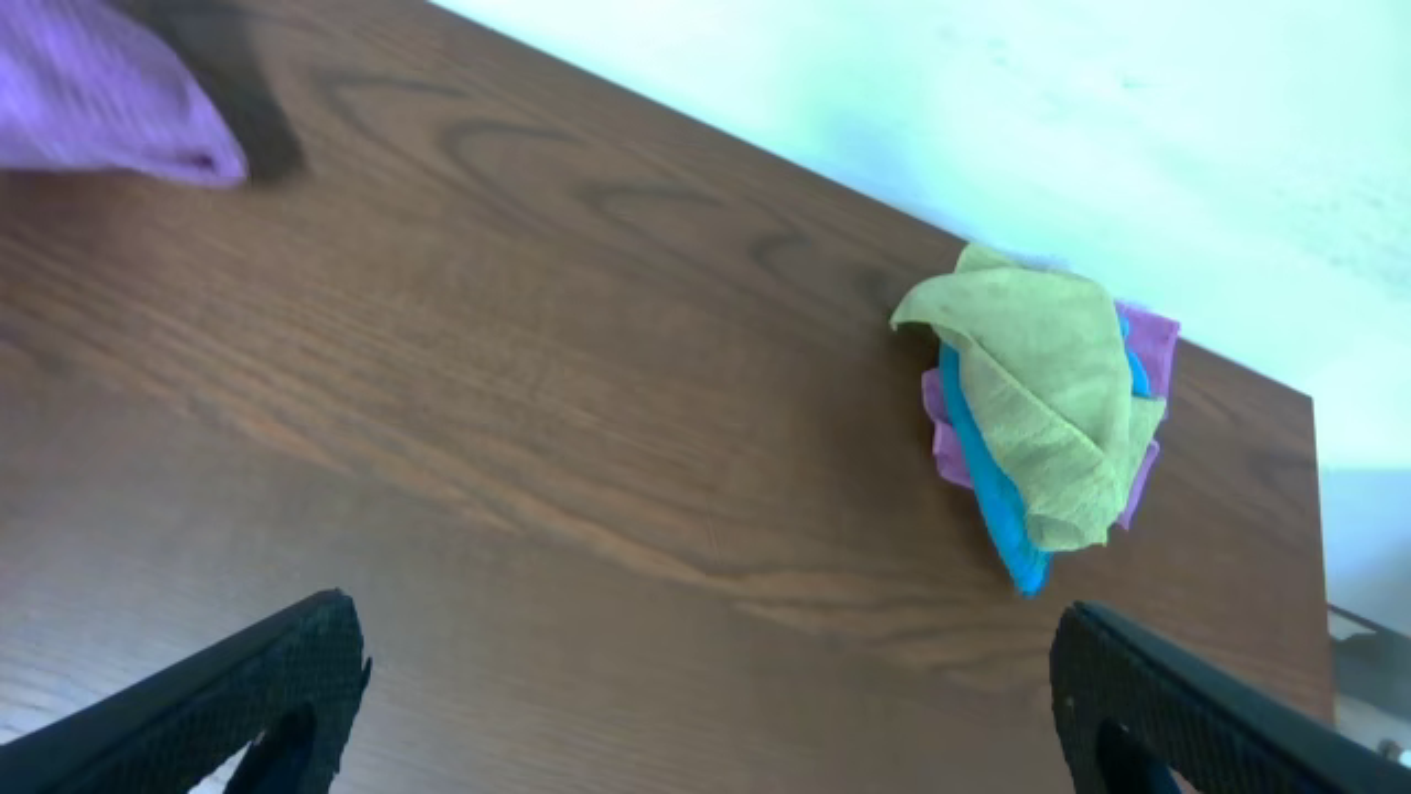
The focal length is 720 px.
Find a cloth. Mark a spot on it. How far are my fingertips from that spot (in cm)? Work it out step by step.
Where the fingertips would meet: pixel (697, 655), depth: about 9.5 cm
Cloth: pixel (1026, 320), depth: about 52.4 cm
Forward = object depth - fingertip depth = 52.4 - 9.5 = 42.9 cm
Right of the fingertips: about 24.1 cm
Down from the fingertips: about -8.8 cm
Distance = sqrt(forward^2 + right^2 + down^2) = sqrt(42.9^2 + 24.1^2 + (-8.8)^2) = 50.0 cm
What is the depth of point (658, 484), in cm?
47.2
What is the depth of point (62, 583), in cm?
36.9
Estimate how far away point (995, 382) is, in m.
0.492
